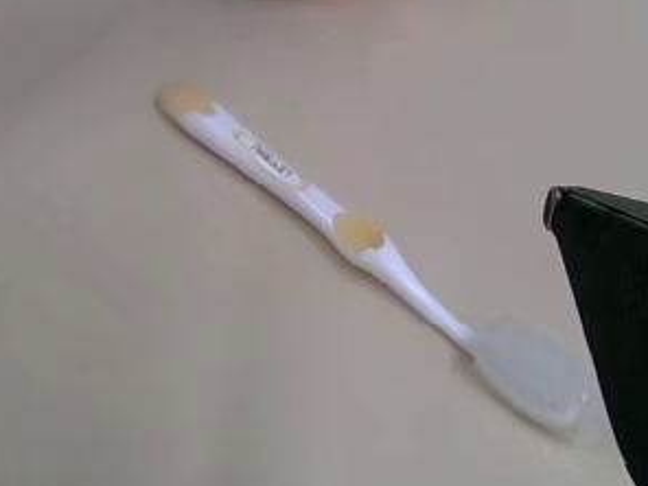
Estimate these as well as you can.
> Please tell me the depth of the toothbrush near <353, 248> as seen from the camera. (Unit: m) Digits only.
0.275
> Could you work out the distance between the spot at <182, 403> and the toothbrush near <353, 248>, in m? Digits only.
0.073
> Is the gap between the camera and the spot at <176, 307> smaller than 0.5 m?
yes
> What depth does the camera see the spot at <377, 351> at, in m? Digits only.
0.261
> Looking at this photo, is the spot at <136, 434> or the spot at <307, 184> farther from where the picture was taken?
spot at <307, 184>
> Where along the depth axis is the spot at <154, 149>, counting from the camera, in m? Digits only.
0.301
